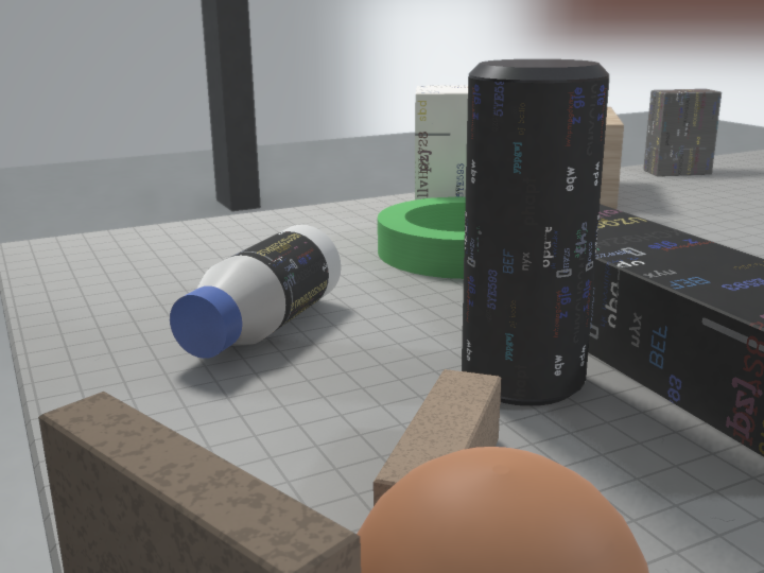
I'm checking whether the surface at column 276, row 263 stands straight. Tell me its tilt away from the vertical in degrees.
about 52 degrees
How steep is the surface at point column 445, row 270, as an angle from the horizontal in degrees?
about 90 degrees
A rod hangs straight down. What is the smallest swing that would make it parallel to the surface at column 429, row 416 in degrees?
about 90 degrees
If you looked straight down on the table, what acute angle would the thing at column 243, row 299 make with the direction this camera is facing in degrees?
about 23 degrees
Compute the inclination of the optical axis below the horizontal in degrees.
about 19 degrees
